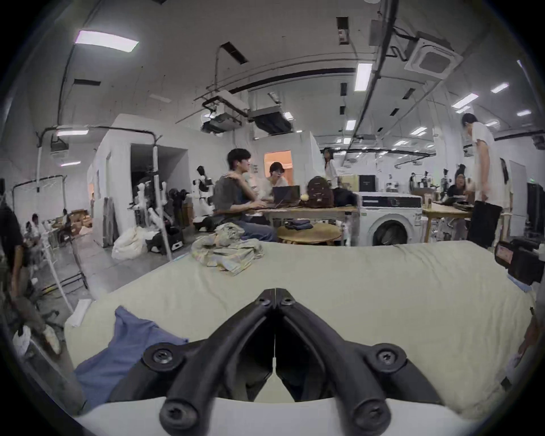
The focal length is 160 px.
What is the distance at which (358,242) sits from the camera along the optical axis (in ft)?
4.066

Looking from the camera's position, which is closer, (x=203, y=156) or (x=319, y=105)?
(x=203, y=156)

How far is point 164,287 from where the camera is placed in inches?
19.57

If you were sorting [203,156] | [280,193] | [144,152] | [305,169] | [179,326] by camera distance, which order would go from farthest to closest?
[305,169] > [203,156] > [144,152] > [280,193] > [179,326]

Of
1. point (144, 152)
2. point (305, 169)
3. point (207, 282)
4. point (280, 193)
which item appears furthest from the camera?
point (305, 169)

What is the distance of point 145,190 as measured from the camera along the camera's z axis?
2.142 meters

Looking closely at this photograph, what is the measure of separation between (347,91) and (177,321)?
8.244 meters

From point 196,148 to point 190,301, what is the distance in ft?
17.303

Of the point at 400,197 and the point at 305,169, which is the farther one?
the point at 305,169

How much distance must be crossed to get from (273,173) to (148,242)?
2.301 meters

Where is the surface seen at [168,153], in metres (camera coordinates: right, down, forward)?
(-3.201, -1.981, 4.044)

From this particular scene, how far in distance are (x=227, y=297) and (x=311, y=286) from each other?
0.958 ft

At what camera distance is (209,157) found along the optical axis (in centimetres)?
505.2

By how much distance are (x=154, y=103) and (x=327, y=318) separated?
23.996ft

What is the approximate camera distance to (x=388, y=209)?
1079 mm

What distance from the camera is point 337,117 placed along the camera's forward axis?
6.490 m

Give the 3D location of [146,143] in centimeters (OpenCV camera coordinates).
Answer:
(-314.9, -187.6, 292.9)

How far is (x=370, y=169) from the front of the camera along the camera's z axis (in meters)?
6.586

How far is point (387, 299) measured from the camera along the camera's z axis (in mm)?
388

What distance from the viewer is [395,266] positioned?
22.22 inches

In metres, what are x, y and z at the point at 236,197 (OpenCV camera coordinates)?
(-0.349, -0.199, 1.511)

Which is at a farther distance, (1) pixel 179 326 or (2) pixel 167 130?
(2) pixel 167 130

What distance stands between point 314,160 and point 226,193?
5.551m
